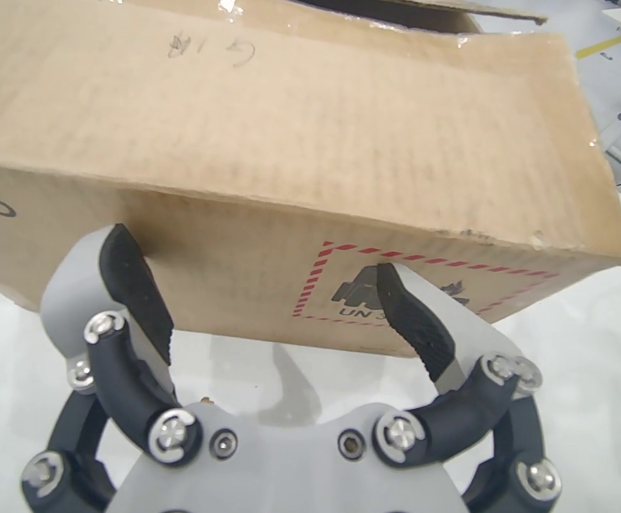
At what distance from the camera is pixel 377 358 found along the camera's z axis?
0.794 ft

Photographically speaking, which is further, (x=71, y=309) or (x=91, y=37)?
(x=91, y=37)

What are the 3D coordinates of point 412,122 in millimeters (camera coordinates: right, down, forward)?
(41, -53, 119)

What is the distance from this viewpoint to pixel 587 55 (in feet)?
8.328

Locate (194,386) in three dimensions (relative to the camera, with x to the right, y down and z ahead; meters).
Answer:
(-0.079, 0.089, 0.208)

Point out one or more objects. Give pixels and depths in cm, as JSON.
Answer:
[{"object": "cardboard", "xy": [256, 147], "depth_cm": 10.0}]

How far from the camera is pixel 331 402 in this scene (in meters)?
0.220

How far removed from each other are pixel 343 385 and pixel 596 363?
0.752 ft

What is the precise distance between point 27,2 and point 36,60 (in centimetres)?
3.8

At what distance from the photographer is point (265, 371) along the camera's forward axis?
0.728ft

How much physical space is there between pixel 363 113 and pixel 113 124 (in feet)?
0.293

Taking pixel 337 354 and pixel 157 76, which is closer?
pixel 157 76

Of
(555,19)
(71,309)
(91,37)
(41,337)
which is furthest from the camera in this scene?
(555,19)

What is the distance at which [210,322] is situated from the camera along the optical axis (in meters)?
0.204

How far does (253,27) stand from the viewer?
0.120 metres

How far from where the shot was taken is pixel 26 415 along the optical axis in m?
0.176

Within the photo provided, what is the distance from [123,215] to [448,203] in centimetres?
11.8

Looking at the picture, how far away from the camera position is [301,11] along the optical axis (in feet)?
0.426
